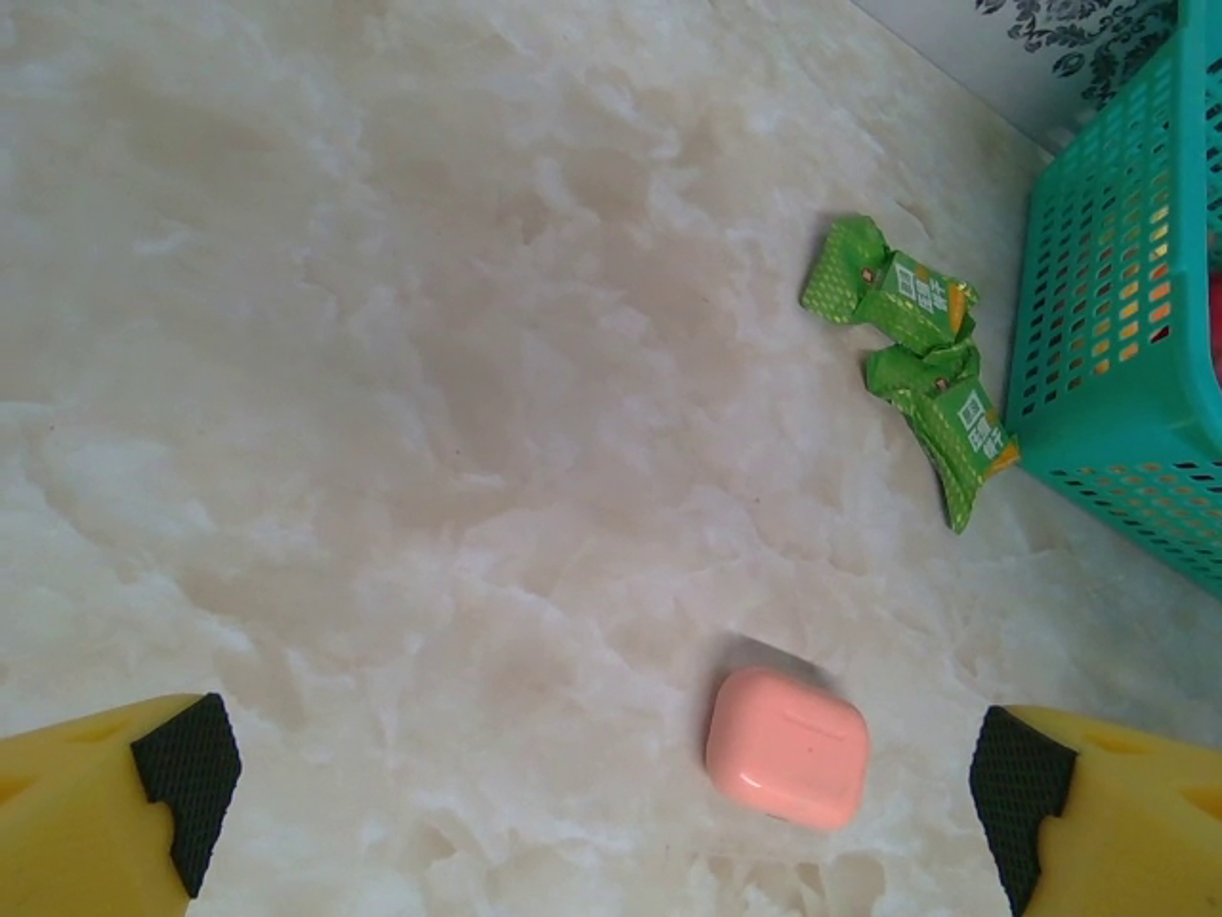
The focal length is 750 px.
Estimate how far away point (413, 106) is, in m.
0.271
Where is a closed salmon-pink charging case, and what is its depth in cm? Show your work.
Pixel: (787, 747)
Endpoints: (765, 810), (810, 688)
Span in the image = √((810 − 765)² + (810 − 688)²) = 130 px
Actual span ≈ 4.2 cm
Distance = focal length × actual span / span in the image = 750 × 4.2 / 130 = 24.2 cm
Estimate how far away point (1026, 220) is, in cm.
42.2
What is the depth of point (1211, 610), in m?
0.401
